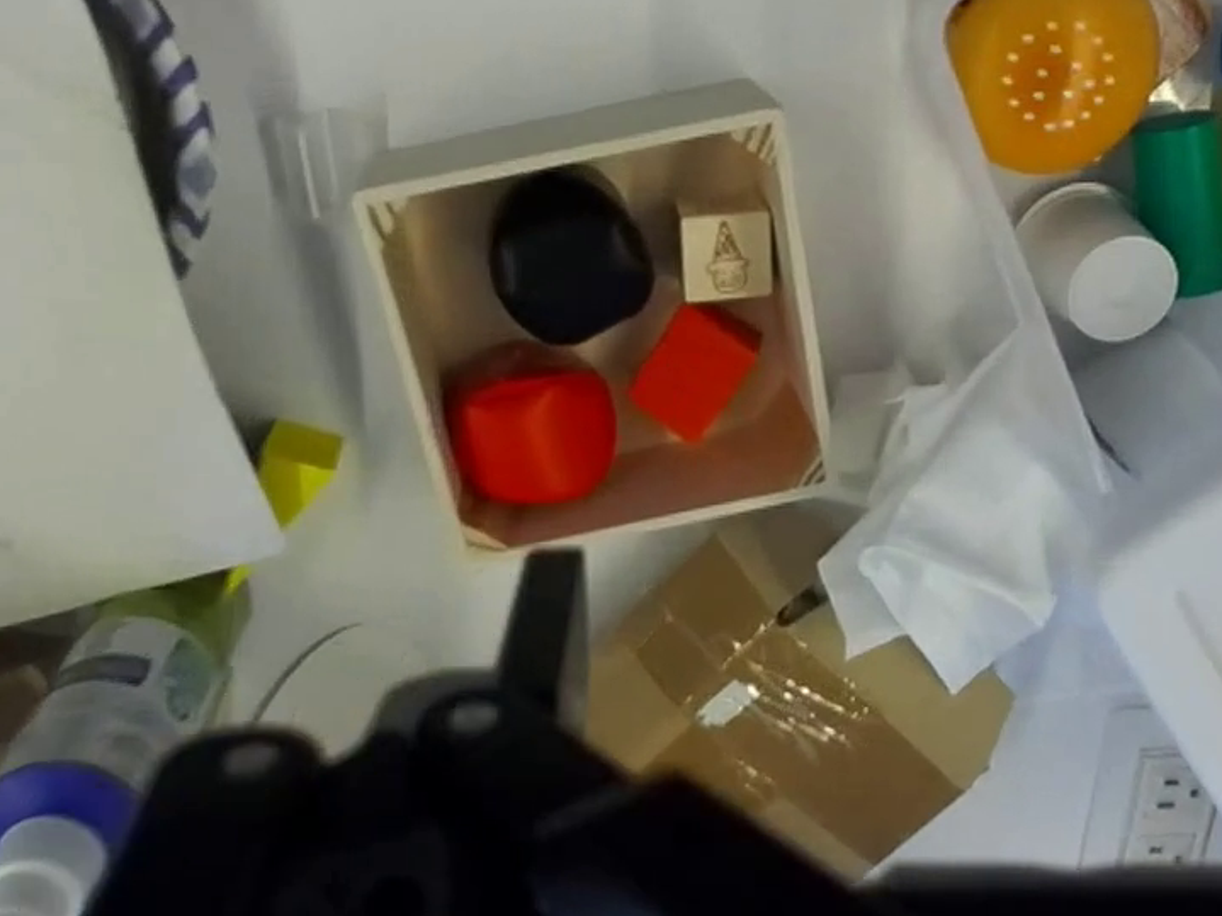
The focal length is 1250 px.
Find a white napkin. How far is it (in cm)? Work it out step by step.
Pixel: (940, 565)
Edge pixels: (881, 462), (1063, 551)
Span in the image = sqrt((1063 - 881)^2 + (551 - 462)^2) = 203 px
True span: about 7.0 cm
Distance = focal length * true span / span in the image = 1250 * 7.0 / 203 = 43.1 cm
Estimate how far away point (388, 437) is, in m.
0.456
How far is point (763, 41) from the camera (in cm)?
40.9
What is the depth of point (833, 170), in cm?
43.1
